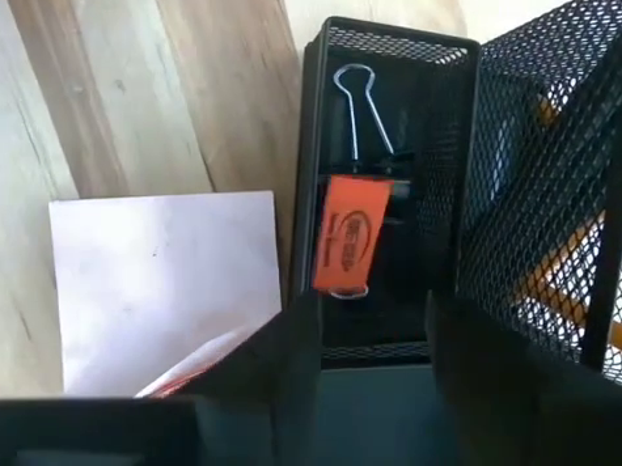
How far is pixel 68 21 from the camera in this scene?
0.443 ft

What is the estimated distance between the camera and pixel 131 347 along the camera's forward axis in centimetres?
15.4

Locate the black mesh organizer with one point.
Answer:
(438, 152)

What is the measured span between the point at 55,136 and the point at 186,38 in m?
0.052

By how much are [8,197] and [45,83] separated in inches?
1.47

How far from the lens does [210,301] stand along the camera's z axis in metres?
0.156

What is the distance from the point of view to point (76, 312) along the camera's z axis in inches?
5.82

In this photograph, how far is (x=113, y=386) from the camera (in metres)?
0.155

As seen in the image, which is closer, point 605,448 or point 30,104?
point 605,448

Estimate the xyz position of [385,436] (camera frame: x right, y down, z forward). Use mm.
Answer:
(32, 87, 180)

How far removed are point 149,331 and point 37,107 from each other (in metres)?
0.081

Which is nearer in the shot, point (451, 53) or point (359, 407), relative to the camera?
point (451, 53)

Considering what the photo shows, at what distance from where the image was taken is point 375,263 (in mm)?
163

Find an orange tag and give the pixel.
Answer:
[355, 232]

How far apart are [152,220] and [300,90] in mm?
69

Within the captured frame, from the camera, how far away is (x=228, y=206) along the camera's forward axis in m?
0.151

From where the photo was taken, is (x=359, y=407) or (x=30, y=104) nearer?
(x=30, y=104)

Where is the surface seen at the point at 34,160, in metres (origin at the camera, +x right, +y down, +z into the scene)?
(-0.086, -0.023, 0.138)

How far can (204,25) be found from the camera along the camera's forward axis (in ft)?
0.470
